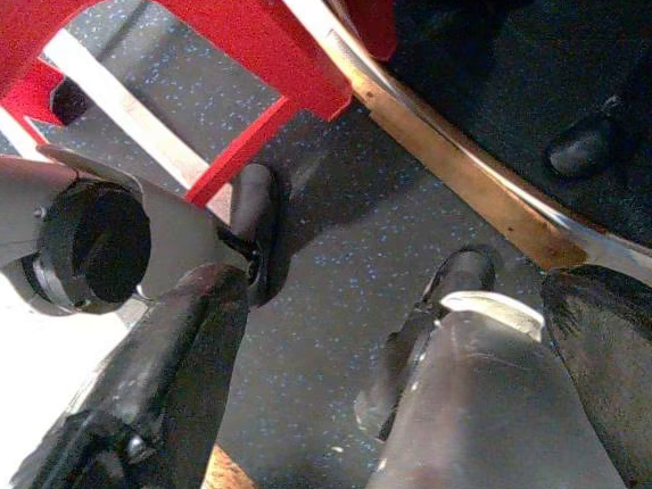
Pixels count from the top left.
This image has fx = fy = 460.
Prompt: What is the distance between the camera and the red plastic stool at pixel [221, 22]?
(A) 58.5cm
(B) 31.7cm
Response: (B)

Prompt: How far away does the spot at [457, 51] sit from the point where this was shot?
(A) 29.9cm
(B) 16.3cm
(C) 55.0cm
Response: (C)

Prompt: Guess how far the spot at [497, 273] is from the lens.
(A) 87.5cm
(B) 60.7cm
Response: (B)

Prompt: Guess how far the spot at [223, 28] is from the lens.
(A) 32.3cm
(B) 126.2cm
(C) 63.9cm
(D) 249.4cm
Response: (A)

